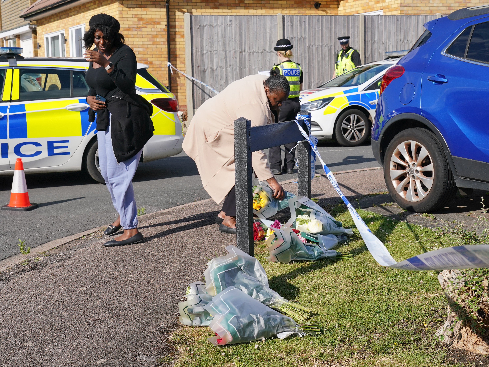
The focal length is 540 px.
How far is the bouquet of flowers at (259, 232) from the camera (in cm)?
460.2
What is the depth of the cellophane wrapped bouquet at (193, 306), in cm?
302.0
